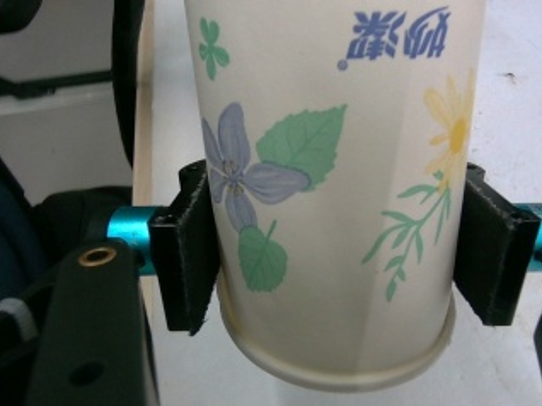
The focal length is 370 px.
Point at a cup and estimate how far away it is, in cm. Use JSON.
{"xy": [338, 171], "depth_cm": 6.9}
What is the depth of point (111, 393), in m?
0.046
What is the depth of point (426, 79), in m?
0.065
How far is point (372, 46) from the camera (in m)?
0.061
